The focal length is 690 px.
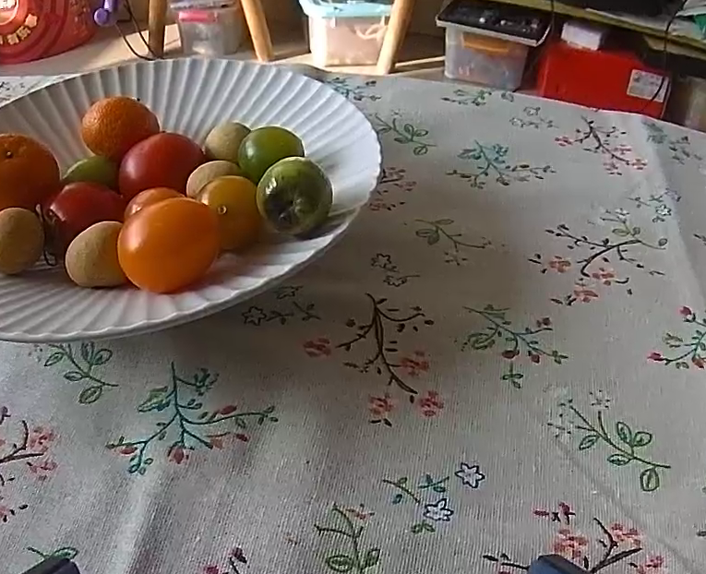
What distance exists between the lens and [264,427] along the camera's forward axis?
0.718 ft

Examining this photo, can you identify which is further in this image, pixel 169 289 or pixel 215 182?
pixel 215 182

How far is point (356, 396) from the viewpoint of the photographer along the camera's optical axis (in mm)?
232

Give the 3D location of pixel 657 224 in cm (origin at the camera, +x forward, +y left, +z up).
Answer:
(31.9, -15.1, 3.5)

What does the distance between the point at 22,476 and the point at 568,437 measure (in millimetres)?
185

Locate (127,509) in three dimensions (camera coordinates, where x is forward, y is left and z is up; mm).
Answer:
(196, 70, -68)

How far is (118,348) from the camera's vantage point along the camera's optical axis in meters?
0.25

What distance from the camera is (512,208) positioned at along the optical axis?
323 millimetres

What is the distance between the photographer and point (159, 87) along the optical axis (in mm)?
343

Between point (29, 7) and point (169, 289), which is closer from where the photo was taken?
point (169, 289)

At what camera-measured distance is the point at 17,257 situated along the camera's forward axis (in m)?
0.24

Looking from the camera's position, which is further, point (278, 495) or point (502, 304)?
point (502, 304)

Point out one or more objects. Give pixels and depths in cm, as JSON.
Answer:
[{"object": "floral tablecloth", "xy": [586, 376], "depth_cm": 24.2}, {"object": "orange tomato", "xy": [169, 243], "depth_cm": 22.5}]

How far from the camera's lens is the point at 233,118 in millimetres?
330

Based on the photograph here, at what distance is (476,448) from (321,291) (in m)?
0.09

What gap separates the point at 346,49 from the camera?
121.2cm

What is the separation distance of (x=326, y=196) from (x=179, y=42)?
117.4 centimetres

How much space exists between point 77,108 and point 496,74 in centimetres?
97.4
